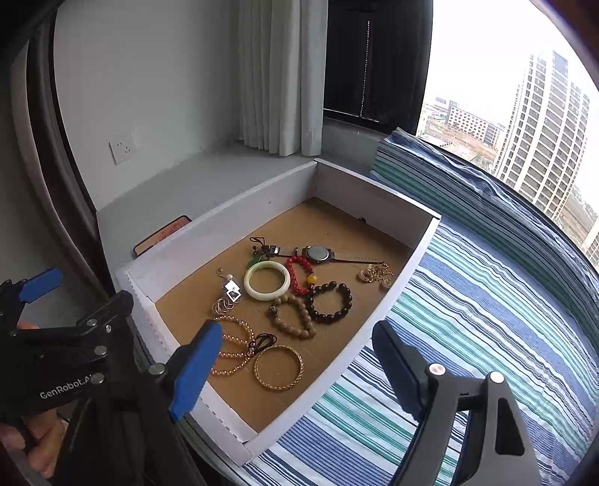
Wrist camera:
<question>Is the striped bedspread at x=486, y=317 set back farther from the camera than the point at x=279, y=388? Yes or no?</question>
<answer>Yes.</answer>
